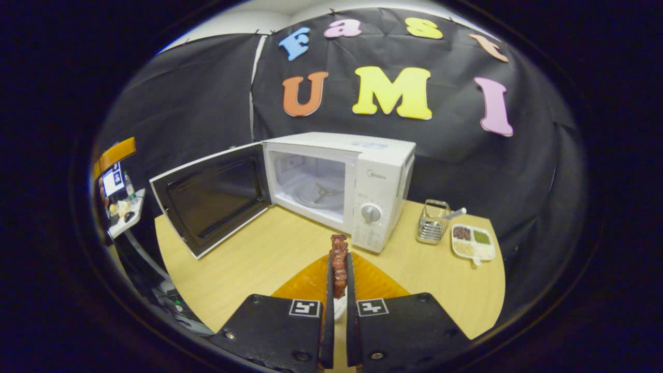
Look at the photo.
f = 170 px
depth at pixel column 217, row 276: 10.4 in
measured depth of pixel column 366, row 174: 11.7 in
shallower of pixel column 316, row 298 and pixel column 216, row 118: pixel column 316, row 298
